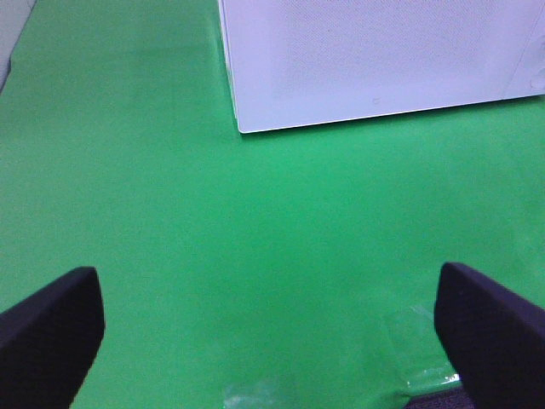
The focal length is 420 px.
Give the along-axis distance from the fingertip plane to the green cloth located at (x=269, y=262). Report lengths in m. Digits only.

0.265

